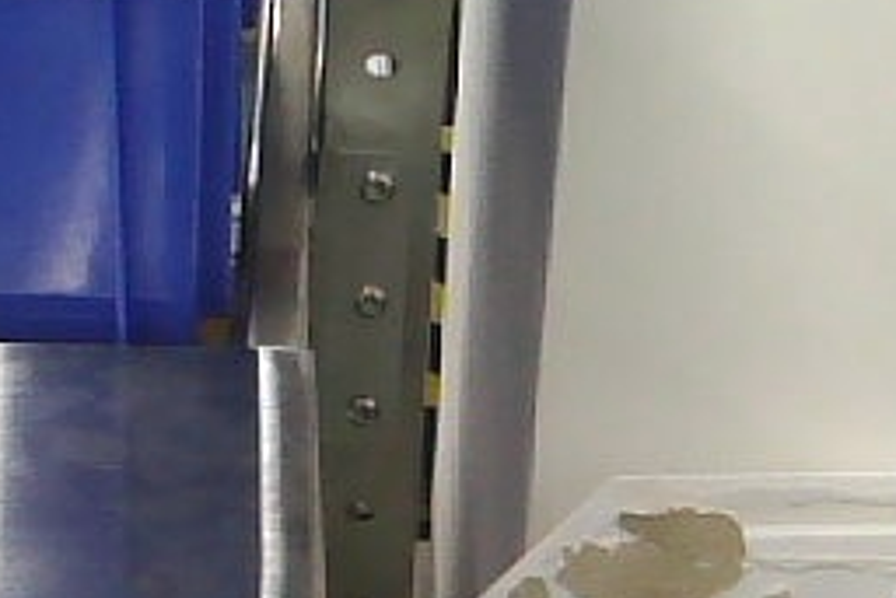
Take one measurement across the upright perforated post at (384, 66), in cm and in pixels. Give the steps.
Physical size ≈ 5.4 cm
Opposite edges: (319, 64), (452, 70)
Apparent size = sqrt((452 - 319)^2 + (70 - 64)^2) = 133 px
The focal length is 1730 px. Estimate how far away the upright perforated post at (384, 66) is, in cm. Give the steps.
Distance from the camera = focal length * physical size / apparent size = 1730 * 5.4 / 133 = 70.2 cm
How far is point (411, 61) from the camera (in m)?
0.673
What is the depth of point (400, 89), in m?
0.677
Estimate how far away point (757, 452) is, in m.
0.824
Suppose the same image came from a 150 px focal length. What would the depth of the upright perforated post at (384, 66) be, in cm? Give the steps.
Distance from the camera = focal length * physical size / apparent size = 150 * 5.4 / 133 = 6.1 cm
